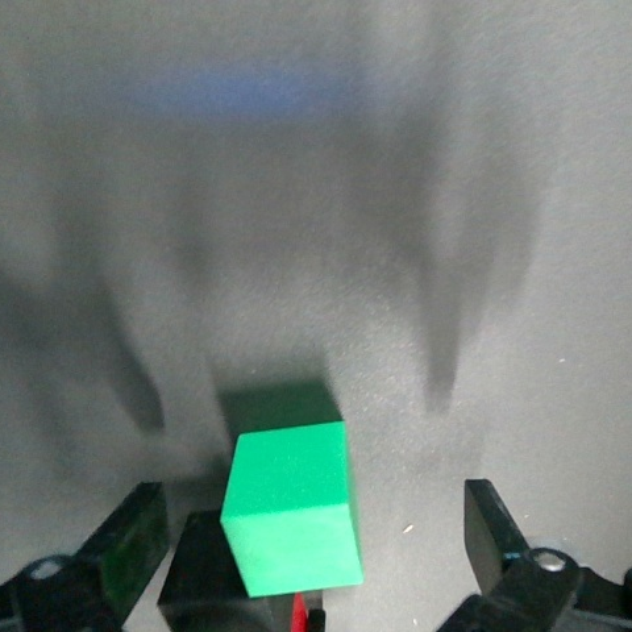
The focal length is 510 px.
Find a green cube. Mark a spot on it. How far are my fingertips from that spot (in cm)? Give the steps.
Where the fingertips would meet: pixel (317, 514), depth ≈ 16.4 cm
Green cube: pixel (290, 527), depth ≈ 12.9 cm
Forward = object depth − fingertip depth = 12.9 − 16.4 = -3.5 cm
Right of the fingertips ≈ -0.5 cm
Down from the fingertips ≈ -1.0 cm
Straight-line distance = √(forward² + right² + down²) = √((-3.5)² + (-0.5)² + (-1.0)²) = 3.7 cm
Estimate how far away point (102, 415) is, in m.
0.157
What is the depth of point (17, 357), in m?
0.144
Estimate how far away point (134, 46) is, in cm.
10.7
